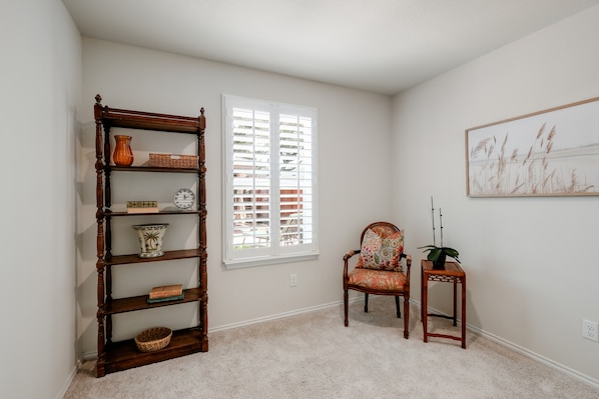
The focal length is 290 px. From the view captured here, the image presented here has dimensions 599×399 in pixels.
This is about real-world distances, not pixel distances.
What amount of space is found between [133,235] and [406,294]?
2451 millimetres

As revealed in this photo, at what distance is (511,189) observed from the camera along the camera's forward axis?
2393mm

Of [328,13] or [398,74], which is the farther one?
[398,74]

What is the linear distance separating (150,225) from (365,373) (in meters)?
2.03

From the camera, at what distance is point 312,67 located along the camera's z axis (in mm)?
2905

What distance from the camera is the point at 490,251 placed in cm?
259

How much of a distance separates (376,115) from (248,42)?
1911 mm

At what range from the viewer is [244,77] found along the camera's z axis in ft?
9.53

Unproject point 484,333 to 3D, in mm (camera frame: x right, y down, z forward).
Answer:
(1723, 1248, 2621)

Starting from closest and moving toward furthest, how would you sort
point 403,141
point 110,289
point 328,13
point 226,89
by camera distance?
point 328,13, point 110,289, point 226,89, point 403,141

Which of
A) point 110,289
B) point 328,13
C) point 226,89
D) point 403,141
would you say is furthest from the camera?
point 403,141

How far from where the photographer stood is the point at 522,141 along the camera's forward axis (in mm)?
2311

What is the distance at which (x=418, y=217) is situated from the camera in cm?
338

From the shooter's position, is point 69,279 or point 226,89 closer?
point 69,279

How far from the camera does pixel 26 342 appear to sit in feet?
4.90

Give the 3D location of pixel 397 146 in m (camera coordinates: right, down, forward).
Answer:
(1.28, -0.70, 3.69)

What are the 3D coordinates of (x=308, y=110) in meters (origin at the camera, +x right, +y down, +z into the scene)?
(0.10, -1.01, 3.20)

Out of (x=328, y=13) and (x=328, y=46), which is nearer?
(x=328, y=13)

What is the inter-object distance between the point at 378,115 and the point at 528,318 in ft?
8.66

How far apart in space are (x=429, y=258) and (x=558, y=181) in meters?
1.12

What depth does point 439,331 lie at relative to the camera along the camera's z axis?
2.70 m

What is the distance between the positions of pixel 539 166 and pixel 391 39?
157cm

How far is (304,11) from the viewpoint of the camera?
2007mm
